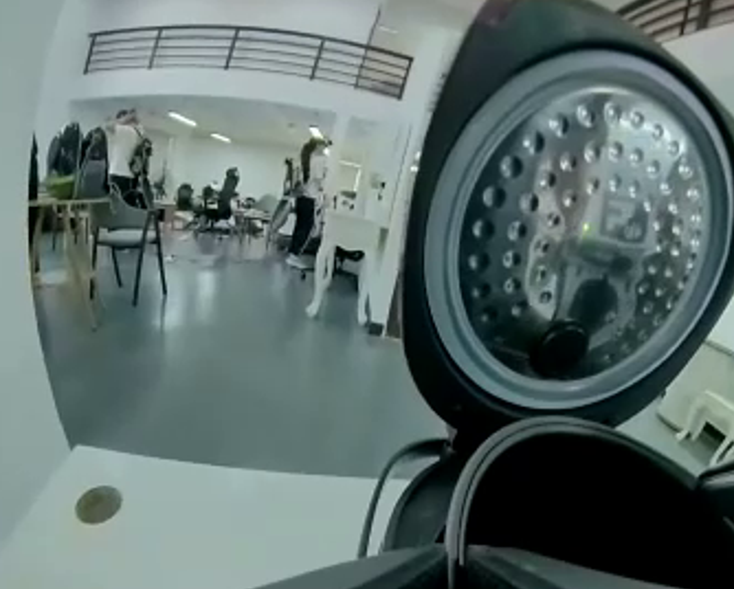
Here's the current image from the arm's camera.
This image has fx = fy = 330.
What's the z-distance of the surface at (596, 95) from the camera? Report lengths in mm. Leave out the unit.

143

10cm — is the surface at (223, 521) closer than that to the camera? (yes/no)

no

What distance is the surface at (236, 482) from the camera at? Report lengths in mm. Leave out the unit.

372

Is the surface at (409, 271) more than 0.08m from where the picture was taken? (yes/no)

yes

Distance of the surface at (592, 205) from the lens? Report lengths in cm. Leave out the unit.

16.7

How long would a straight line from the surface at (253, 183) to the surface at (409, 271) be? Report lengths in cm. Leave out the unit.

592.3

